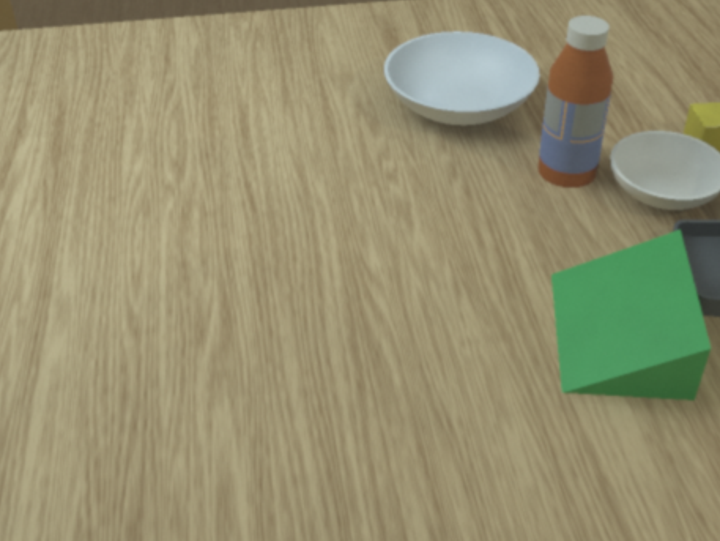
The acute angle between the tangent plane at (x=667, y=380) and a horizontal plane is 90°.
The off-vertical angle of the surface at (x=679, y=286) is 60°.
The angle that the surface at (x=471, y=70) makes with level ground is 36°.
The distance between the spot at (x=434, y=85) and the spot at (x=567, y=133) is 186 mm.
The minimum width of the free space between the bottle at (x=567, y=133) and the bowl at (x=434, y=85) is 39 mm.
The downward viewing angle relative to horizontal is 43°.
